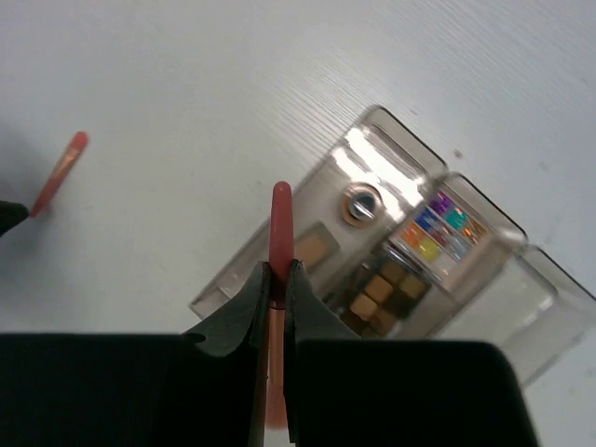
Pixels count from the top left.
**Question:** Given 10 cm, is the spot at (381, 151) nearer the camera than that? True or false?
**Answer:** False

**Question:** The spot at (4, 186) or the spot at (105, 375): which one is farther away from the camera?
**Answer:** The spot at (4, 186)

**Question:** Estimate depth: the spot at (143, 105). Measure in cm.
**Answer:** 36.6 cm

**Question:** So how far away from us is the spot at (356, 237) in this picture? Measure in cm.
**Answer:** 34.9 cm

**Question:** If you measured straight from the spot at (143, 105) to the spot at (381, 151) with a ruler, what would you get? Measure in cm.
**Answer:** 24.0 cm

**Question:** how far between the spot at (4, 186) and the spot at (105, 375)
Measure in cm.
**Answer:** 48.1 cm

